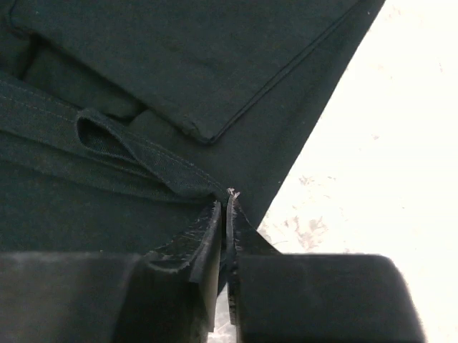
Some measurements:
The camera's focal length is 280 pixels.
[INFO] L/R of the black cloth at (144, 107) w.r.t. gripper: Left
[INFO] the black cloth at (144, 107) offset from the fingertips along pointing direction: 2 inches
